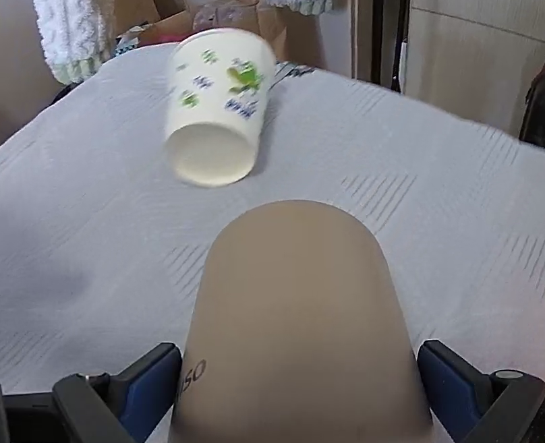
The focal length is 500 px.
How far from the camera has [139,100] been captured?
1.204ft

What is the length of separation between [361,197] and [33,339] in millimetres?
194

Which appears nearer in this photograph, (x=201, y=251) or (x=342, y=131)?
(x=201, y=251)

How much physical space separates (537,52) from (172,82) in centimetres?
77.4

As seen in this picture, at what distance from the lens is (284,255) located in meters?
0.144

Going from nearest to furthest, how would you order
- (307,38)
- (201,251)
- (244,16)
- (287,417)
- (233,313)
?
(287,417) < (233,313) < (201,251) < (244,16) < (307,38)

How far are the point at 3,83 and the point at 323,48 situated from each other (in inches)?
35.98

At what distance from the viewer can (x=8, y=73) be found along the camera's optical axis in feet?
4.183

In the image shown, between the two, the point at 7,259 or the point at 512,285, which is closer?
the point at 512,285

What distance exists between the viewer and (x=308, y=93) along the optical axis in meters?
0.349

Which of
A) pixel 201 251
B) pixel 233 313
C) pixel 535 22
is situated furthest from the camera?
pixel 535 22

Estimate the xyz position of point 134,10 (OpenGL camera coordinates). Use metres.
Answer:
(-0.389, 0.590, -1.277)

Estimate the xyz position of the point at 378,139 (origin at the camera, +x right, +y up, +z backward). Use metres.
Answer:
(0.067, 0.052, -0.312)

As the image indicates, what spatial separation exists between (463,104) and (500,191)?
2.511ft

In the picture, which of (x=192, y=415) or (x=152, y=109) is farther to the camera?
(x=152, y=109)

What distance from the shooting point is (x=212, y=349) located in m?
0.124

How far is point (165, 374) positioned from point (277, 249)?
0.160ft

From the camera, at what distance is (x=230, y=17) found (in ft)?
3.249

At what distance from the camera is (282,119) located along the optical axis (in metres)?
0.330

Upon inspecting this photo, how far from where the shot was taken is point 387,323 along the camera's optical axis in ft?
0.429

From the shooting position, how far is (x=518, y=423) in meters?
0.071

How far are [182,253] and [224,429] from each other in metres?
0.165

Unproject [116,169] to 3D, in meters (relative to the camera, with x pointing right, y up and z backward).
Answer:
(-0.102, 0.034, -0.315)
